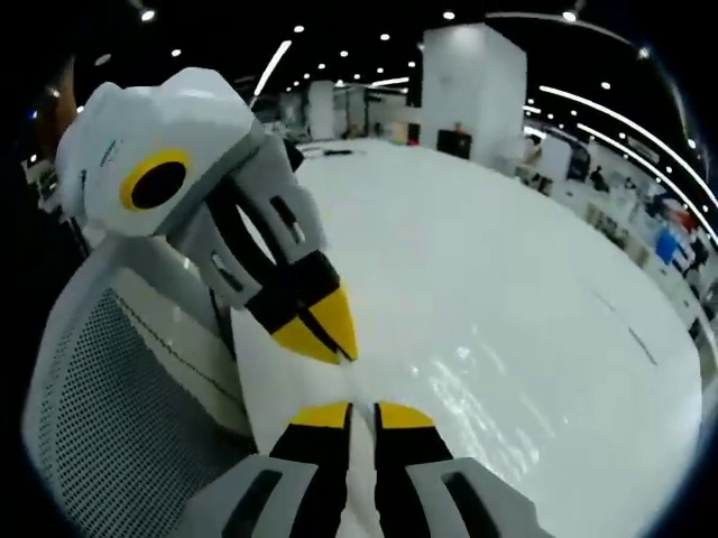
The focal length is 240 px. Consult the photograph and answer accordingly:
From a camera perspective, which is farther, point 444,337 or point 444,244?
point 444,244

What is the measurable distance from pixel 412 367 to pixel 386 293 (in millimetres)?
100

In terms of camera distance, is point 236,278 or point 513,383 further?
point 513,383

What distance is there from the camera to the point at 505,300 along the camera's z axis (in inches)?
9.64

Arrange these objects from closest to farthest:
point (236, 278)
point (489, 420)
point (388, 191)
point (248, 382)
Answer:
point (236, 278) < point (489, 420) < point (248, 382) < point (388, 191)

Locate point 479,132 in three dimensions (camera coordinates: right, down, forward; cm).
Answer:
(120.5, -155.1, 181.1)

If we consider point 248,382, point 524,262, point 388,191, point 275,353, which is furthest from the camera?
point 388,191

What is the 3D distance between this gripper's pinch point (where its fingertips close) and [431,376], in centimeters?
8.4

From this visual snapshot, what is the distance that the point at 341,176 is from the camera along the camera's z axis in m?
0.689

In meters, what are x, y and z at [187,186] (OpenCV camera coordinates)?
(-0.066, -0.038, 0.067)

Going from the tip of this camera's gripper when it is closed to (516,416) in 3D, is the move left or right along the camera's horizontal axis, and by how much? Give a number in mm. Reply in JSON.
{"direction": "right", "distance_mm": 121}

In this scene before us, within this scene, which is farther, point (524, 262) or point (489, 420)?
point (524, 262)

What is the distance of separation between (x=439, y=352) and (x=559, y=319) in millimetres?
166

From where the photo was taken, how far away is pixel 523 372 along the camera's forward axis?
0.175 m

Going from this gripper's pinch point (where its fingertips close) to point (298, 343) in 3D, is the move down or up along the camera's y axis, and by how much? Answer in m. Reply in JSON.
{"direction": "up", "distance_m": 0.022}

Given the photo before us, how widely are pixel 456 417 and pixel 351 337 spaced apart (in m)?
0.114

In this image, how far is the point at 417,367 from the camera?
0.199 metres

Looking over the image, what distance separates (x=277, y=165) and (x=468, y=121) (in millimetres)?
2635

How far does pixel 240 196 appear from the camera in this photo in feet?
0.329

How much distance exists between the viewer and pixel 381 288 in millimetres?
282

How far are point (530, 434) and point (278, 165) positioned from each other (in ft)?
0.839

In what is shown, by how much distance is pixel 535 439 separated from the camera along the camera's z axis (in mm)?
125

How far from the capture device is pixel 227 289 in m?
0.115

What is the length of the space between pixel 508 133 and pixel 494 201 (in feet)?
7.284

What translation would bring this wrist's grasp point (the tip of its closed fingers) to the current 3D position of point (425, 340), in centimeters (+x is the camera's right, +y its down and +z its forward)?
(5.2, -0.3, 9.2)

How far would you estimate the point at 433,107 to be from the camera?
2.079 metres

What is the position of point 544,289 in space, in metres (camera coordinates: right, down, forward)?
(0.247, 0.005, 0.249)
